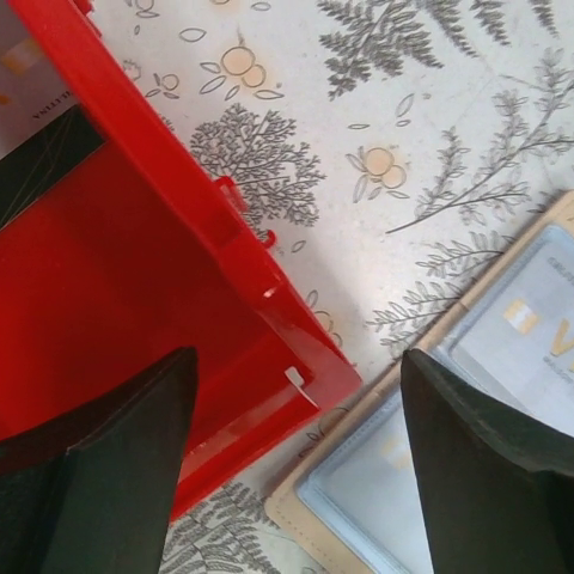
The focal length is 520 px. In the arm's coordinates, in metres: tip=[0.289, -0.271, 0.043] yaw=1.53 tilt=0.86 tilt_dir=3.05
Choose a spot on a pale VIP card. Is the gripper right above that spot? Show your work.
Pale VIP card: pixel (560, 341)
Where the gripper would land: (300, 357)
Gap right in the picture ~ 0.092 m
Gap up in the picture ~ 0.001 m
Picture right, in the arm's axes = (cos(yaw), sin(yaw)) = (cos(1.53), sin(1.53)) = (0.041, 0.999)
Picture up, in the arm's axes = (-sin(yaw), cos(yaw)) = (-0.999, 0.041)
Move = gap right * picture right + gap up * picture up = 0.092 * (0.041, 0.999) + 0.001 * (-0.999, 0.041) = (0.003, 0.092) m
Goal = tip + move = (0.289, -0.271) + (0.003, 0.092) = (0.292, -0.179) m
Length of the move = sqrt(0.003**2 + 0.092**2) = 0.092 m
Lined up (within 0.02 m)? 0.092 >= 0.02, so no
